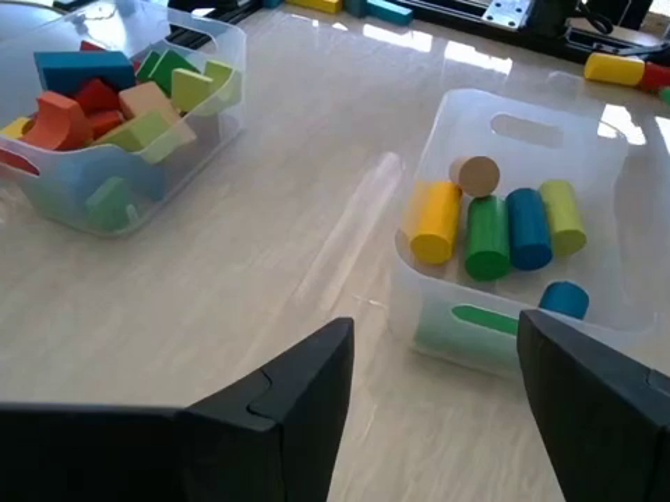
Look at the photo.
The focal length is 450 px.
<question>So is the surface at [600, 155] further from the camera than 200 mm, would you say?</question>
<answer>yes</answer>
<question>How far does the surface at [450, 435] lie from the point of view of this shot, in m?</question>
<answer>around 0.246 m</answer>
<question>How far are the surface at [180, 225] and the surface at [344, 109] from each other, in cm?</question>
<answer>around 20.8 cm</answer>
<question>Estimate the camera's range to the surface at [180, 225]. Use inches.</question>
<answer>around 13.6 in</answer>
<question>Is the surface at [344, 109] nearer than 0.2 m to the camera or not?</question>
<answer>no</answer>
